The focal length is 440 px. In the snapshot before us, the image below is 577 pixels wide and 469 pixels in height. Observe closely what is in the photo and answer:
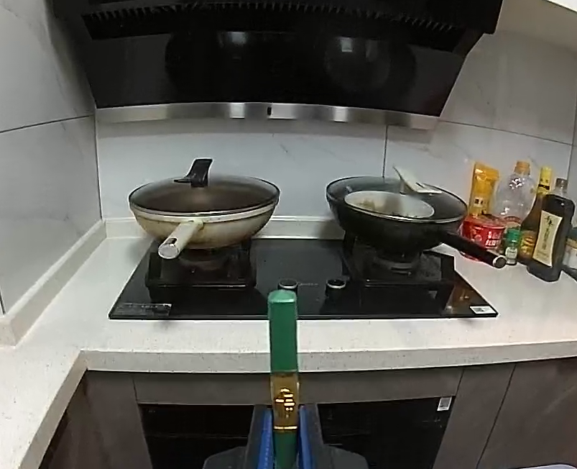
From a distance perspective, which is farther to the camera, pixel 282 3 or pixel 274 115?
pixel 274 115

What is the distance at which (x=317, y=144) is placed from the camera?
119.0 centimetres

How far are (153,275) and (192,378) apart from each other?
27.3 cm

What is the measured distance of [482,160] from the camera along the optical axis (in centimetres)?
124.0

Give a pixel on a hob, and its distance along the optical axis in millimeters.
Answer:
[306,280], 942 millimeters

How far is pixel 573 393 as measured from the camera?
80.1cm

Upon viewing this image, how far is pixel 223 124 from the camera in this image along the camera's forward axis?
3.782 feet

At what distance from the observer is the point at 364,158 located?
121.2 cm

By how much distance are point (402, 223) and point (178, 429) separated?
1.930ft

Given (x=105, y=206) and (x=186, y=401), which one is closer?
(x=186, y=401)

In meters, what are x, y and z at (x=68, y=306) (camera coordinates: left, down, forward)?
(0.438, 0.132, 0.793)

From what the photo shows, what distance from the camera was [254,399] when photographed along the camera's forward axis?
726mm

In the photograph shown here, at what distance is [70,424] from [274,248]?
67.6 centimetres

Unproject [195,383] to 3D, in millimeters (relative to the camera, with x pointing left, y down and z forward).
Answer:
(158, 247, 704)

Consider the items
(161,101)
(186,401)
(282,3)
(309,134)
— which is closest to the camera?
(186,401)

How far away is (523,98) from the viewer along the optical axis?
119.0 cm

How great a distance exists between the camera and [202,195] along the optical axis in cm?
88.2

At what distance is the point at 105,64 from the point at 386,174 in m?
0.800

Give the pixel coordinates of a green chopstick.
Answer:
[282,352]
